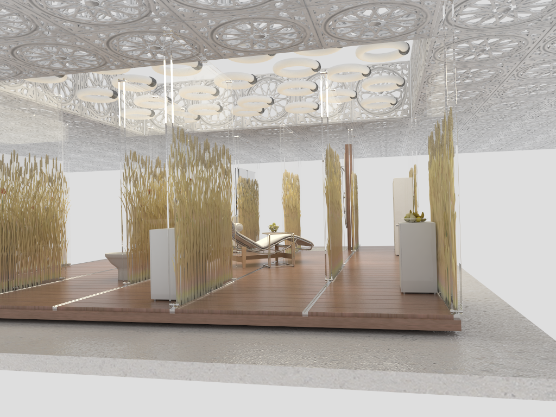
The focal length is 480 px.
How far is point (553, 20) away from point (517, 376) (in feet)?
12.8

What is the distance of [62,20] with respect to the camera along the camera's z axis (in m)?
4.69

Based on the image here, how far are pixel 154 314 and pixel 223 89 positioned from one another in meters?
2.89

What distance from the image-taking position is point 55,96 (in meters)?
6.65

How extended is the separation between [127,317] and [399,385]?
2.63m

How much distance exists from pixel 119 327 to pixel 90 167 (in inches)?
604

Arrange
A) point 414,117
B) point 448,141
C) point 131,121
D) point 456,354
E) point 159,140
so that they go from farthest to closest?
point 414,117 → point 159,140 → point 131,121 → point 448,141 → point 456,354

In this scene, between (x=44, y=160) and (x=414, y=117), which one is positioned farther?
(x=414, y=117)

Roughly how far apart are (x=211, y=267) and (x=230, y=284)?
26.6 inches

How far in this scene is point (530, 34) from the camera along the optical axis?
539 cm

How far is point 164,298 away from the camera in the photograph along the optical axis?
489cm

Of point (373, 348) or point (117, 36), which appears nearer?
point (373, 348)

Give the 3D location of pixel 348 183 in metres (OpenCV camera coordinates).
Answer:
(1.62, -0.58, 10.99)

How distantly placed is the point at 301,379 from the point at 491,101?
7358 mm

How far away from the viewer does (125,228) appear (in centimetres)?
612

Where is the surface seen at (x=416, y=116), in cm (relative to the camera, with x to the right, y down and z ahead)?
(286, -190, 996)

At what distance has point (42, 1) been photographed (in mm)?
4265

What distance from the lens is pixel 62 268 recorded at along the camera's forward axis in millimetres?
6694

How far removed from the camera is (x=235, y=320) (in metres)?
4.28

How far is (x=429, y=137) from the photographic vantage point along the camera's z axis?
539 centimetres

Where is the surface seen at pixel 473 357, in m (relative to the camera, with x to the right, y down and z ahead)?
(1.35, 1.03, 3.32)

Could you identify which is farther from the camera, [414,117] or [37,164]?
[414,117]

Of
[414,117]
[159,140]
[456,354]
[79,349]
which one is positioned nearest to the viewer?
[456,354]
